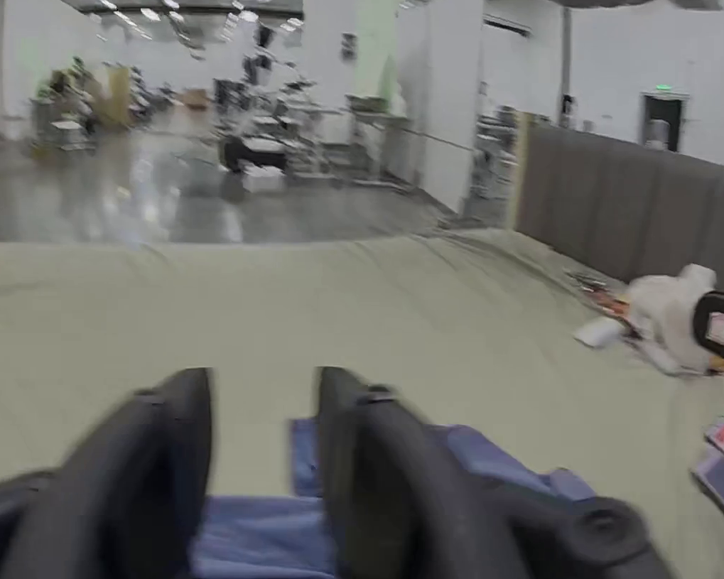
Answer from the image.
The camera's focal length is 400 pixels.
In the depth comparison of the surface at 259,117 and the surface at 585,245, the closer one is the surface at 585,245.
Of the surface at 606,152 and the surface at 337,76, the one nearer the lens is the surface at 606,152.
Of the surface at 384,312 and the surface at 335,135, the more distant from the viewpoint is the surface at 335,135.
